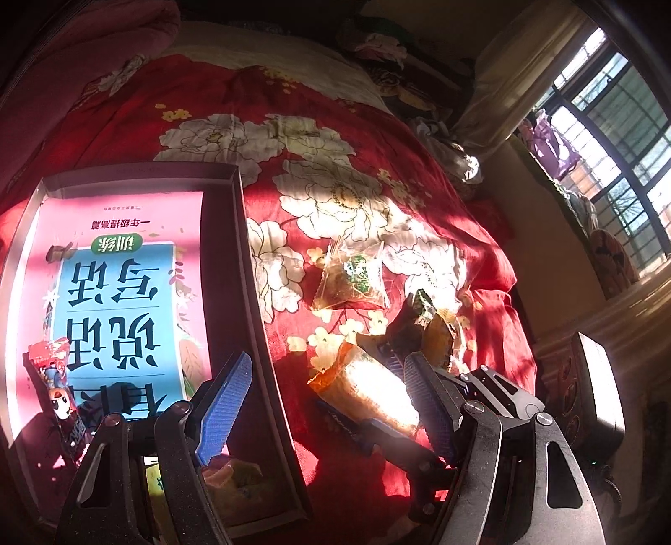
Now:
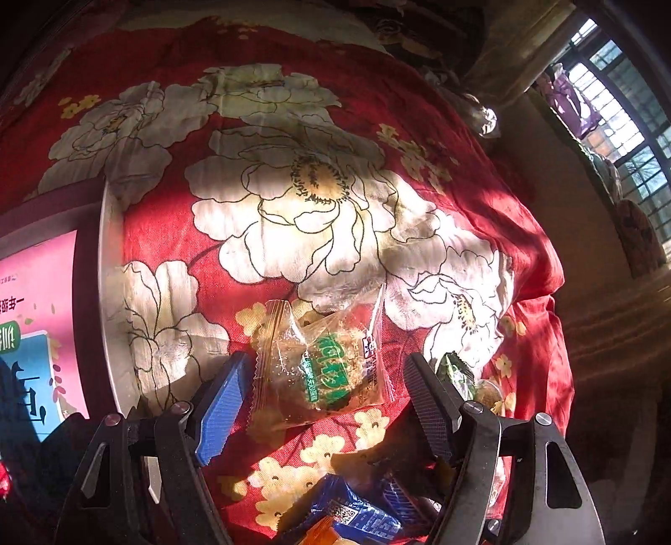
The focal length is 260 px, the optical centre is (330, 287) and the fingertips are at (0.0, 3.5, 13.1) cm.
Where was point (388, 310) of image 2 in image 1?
[384, 261]
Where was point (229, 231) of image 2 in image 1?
[301, 213]
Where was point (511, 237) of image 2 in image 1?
[465, 240]
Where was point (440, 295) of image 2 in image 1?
[413, 260]
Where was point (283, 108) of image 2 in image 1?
[321, 152]
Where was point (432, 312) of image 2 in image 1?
[409, 267]
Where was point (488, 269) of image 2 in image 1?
[444, 254]
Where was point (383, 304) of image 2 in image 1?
[382, 256]
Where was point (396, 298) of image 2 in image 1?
[388, 255]
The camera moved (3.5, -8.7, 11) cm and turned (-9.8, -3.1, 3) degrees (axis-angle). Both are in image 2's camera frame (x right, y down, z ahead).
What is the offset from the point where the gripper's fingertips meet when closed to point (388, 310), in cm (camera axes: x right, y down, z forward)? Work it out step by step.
Same point in image 1: (384, 261)
Lens distortion: small
Corrected for the turn = (384, 261) rotated by (9.8, 3.1, -3) degrees = (398, 211)
Shift in y = 211 − 310 = -99 px
Pixels from centre = 211 − 287 = -76 px
Depth = (focal length × move down − pixels from centre × move ahead) / shift = (260 × (-8.7) − (-76) × 11) / (-99) = (-2262 − (-836)) / (-99) = -1426 / (-99) = 14.4 cm
Right of the camera = (x − centre x) × depth / focal length = (388 − 330) × 14.4 / 260 = 3.2 cm
Down from the camera = (y − centre y) × depth / focal length = (310 − 287) × 14.4 / 260 = 1.3 cm
Offset = (right, down, depth) − fingertips = (3.2, 1.3, 14.4) − (0.0, 3.5, 13.1) = (3.2, -2.2, 1.3) cm
Is that point where the fingertips would close? no
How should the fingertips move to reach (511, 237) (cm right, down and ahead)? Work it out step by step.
Same point in image 1: (465, 240)
Lens distortion: noticeable, but triangulation still works here
Corrected for the turn = (465, 240) rotated by (9.8, 3.1, -3) degrees = (487, 182)
Shift in y = 182 − 237 = -55 px
Pixels from centre = 182 − 287 = -105 px
Depth = (focal length × move down − pixels from centre × move ahead) / shift = (260 × (-8.7) − (-105) × 11) / (-55) = (-2262 − (-1155)) / (-55) = -1107 / (-55) = 20.1 cm
Right of the camera ≈ 17.4 cm
Down from the camera ≈ -4.7 cm
Offset = (right, down, depth) − fingertips = (17.4, -4.7, 20.1) − (0.0, 3.5, 13.1) = (17.4, -8.2, 7.0) cm
Is that point where the fingertips would close? no
